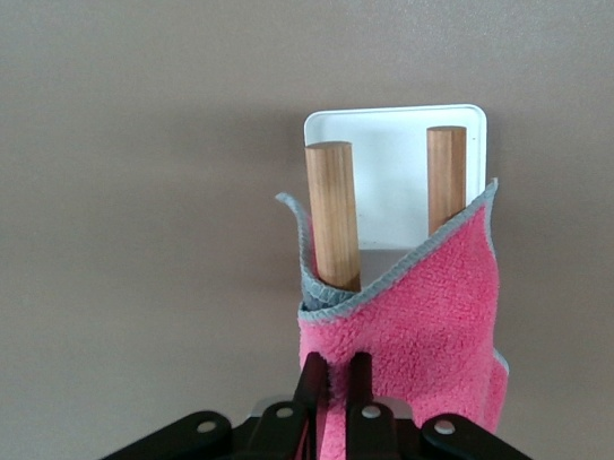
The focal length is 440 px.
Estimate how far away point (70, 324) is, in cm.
32.7
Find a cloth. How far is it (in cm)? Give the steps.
Location: (423, 320)
Endpoints: (300, 336), (493, 325)
Size in pixels = √((493 − 300)² + (336 − 325)²) = 193 px
Physical size ≈ 7.5 cm
Distance = focal length × physical size ÷ size in pixels = 440 × 7.5 ÷ 193 = 17.1 cm
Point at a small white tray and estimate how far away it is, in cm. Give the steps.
Location: (388, 137)
Endpoints: (394, 108), (401, 248)
Size in pixels = √((401 − 394)² + (248 − 108)²) = 140 px
Physical size ≈ 8.8 cm
Distance = focal length × physical size ÷ size in pixels = 440 × 8.8 ÷ 140 = 27.7 cm
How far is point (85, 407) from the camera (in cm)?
35.2
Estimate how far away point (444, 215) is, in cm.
16.8
